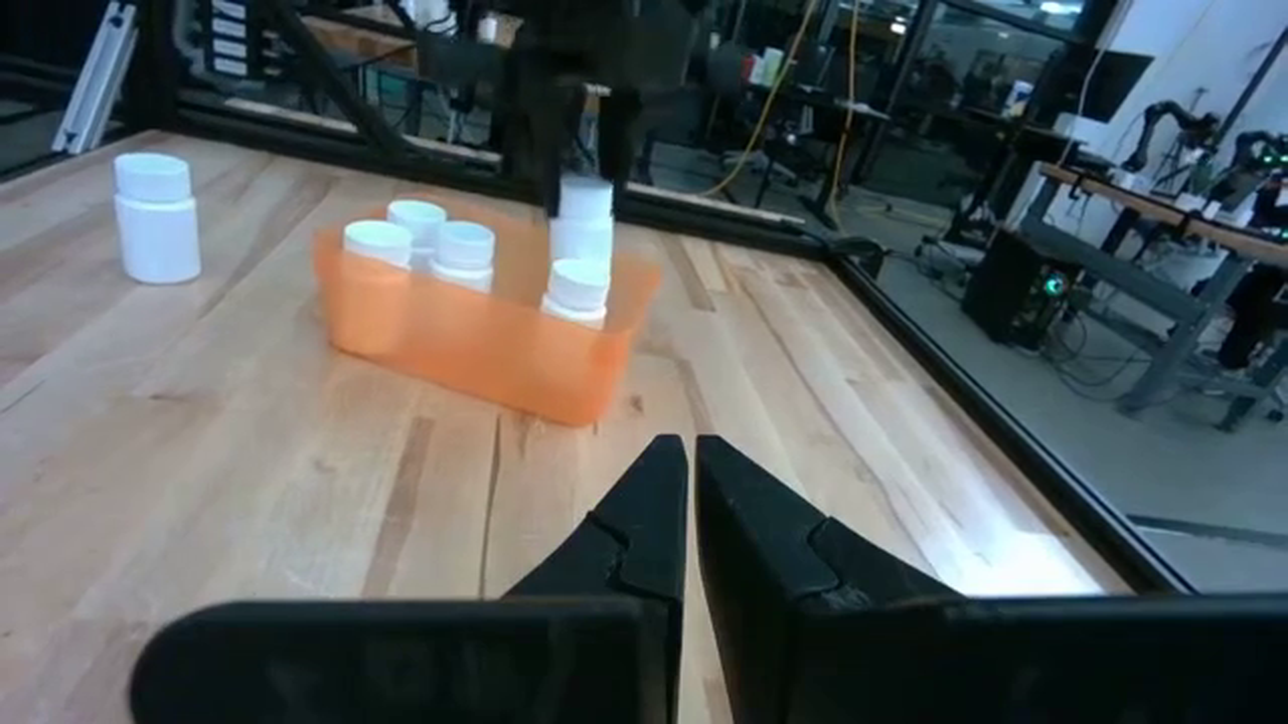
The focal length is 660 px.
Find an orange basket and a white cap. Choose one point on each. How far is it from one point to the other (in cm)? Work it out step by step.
Orange basket: at (463, 338), depth ≈ 36.3 cm
White cap: at (153, 173), depth ≈ 36.8 cm
Difference across the image ≈ 20.2 cm
Depth difference = 36.8 - 36.3 = 0.5 cm
Distance = √(difference across the image² + depth difference²) = √(20.2² + 0.5²) = 20.2 cm
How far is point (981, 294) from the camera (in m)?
3.313
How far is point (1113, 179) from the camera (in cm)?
324.8
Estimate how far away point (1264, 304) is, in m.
2.806
